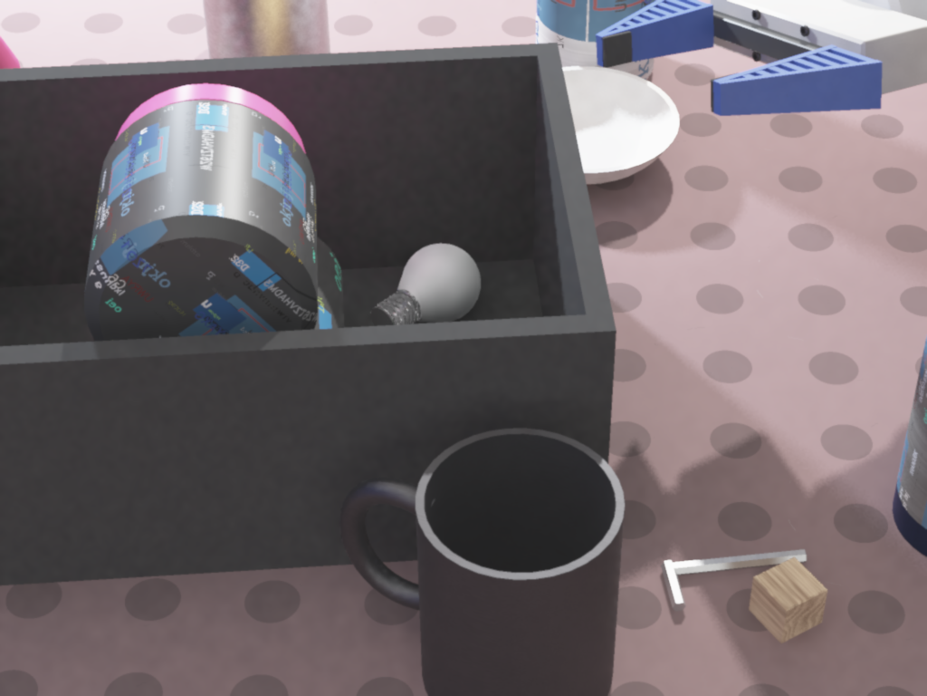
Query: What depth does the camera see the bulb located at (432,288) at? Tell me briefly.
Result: 85.6 cm from the camera.
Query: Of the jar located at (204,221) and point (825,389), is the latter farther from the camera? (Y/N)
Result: Y
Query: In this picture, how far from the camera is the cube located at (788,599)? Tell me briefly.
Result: About 72.8 cm from the camera.
